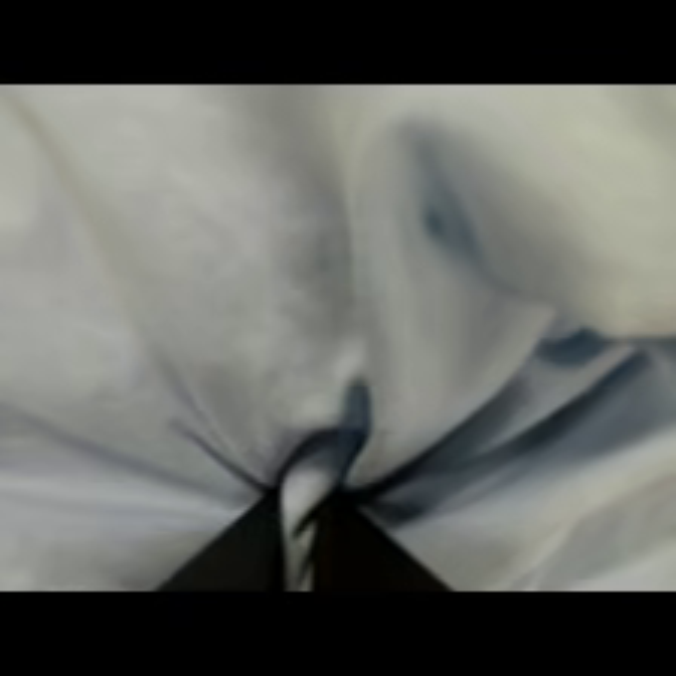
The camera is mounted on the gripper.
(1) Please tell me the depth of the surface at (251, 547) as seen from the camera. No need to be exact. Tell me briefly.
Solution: 15 centimeters from the camera.
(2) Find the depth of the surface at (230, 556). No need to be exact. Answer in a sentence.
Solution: The camera is 14 centimeters from the surface at (230, 556).
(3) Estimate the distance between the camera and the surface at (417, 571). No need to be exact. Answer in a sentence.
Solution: It's roughly 14 centimeters from the lens.
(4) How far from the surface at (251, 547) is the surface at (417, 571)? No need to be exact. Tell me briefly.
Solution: Straight line: 4 centimeters.
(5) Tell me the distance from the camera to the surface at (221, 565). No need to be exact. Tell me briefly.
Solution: Close to 14 centimeters.
